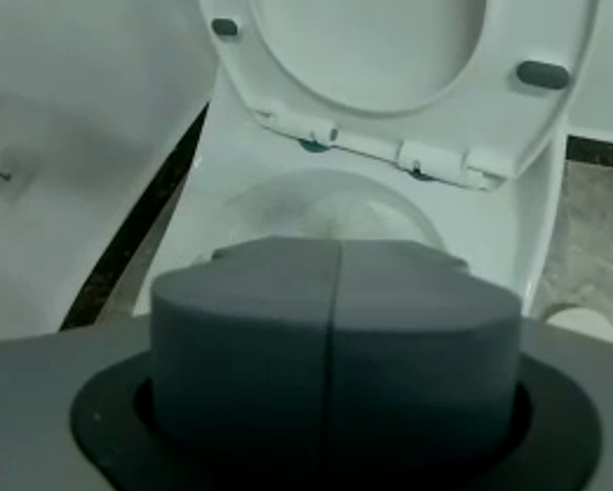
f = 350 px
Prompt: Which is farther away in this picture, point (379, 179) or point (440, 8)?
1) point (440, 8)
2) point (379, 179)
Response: 2

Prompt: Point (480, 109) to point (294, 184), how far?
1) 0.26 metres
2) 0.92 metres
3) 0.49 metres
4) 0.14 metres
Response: 1

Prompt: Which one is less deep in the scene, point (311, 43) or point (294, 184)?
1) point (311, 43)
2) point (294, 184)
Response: 1

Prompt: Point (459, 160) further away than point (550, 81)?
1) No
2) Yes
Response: 2

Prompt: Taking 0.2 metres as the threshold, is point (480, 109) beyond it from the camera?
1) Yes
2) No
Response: 1

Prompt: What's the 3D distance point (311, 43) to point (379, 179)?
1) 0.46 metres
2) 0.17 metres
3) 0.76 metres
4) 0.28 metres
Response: 2

